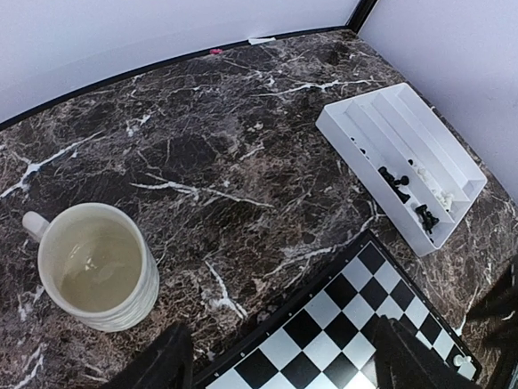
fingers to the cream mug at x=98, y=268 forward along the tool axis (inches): 5.2
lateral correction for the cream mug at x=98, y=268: left
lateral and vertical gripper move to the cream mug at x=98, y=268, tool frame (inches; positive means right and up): [-7.0, -3.8]
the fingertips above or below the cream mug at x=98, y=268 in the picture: below
